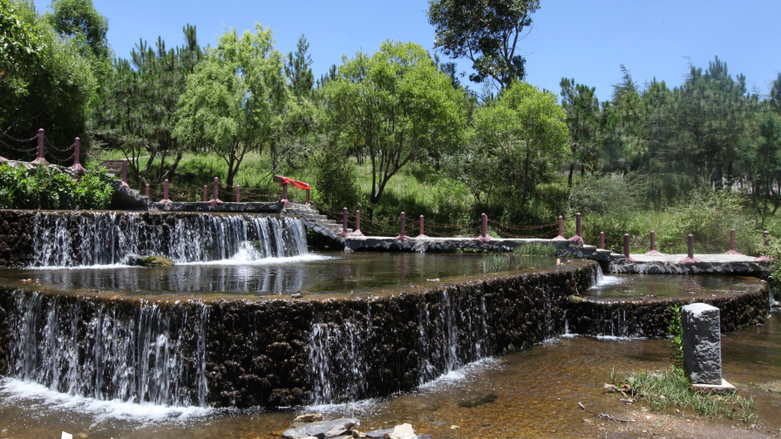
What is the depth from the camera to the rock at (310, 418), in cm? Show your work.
Opposite edges: (293, 420), (323, 418)
Physical span parallel to the image plane ~ 30.6 cm
Span in pixels = sqrt((323 - 293)**2 + (420 - 418)**2) = 30 px
Focal length ~ 500 px
Distance from the camera = focal length * physical span / span in pixels = 500 * 30.6 / 30 = 510.0 cm
